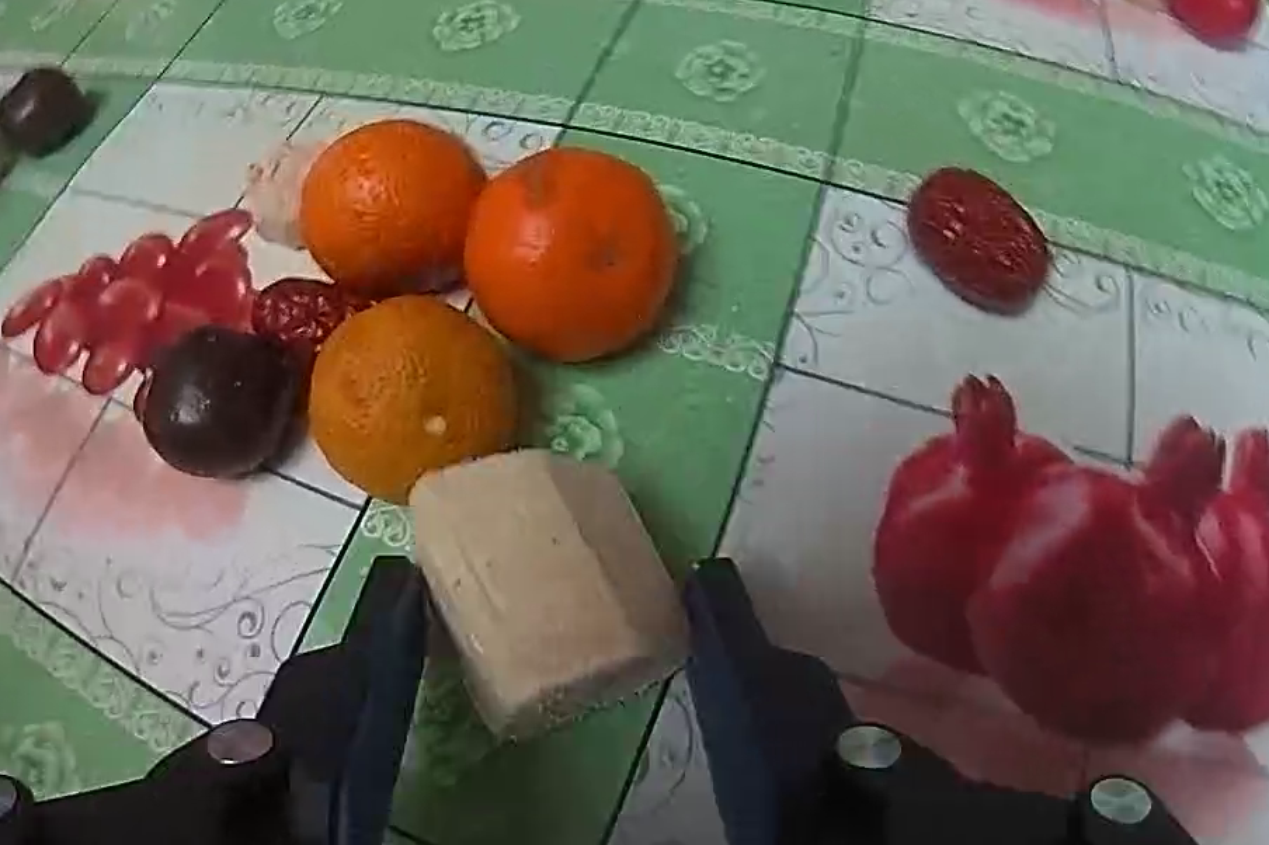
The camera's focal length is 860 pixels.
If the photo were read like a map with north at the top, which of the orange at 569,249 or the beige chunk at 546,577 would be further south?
the beige chunk
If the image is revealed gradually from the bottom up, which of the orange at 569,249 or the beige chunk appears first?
the beige chunk
